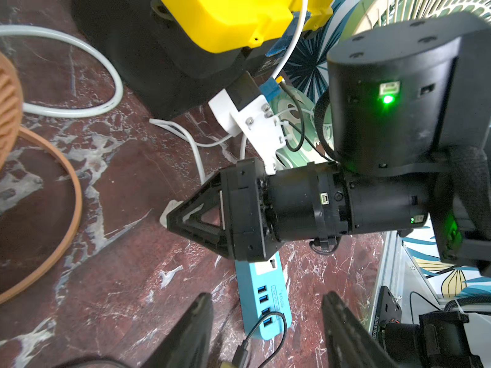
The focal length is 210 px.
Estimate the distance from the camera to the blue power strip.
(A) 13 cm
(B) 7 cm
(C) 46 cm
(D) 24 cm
(D) 24 cm
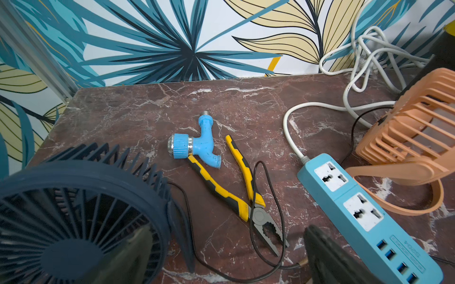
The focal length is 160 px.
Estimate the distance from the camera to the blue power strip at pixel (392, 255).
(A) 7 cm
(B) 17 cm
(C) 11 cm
(B) 17 cm
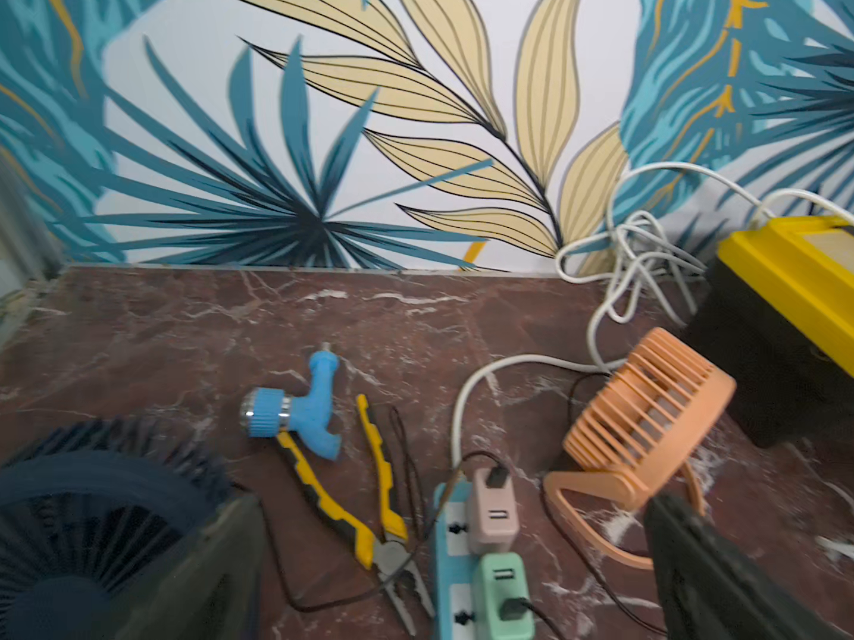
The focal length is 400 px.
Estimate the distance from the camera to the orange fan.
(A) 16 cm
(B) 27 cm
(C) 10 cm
(B) 27 cm
